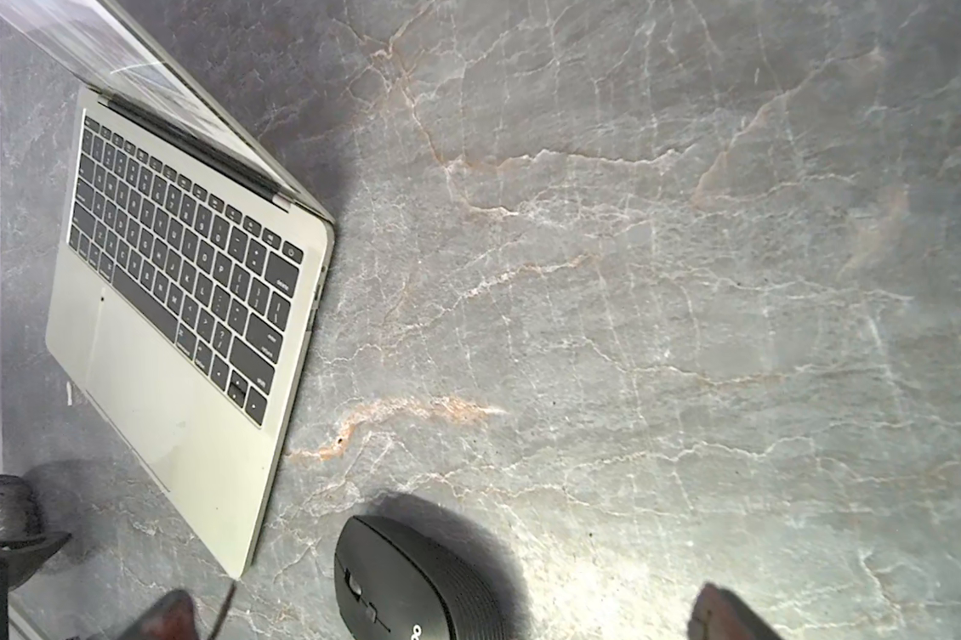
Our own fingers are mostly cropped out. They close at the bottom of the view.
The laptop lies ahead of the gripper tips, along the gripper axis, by 27.9 centimeters.
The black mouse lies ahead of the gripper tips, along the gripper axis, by 9.4 centimeters.
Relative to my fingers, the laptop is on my left.
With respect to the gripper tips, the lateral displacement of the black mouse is 0.9 centimeters left.
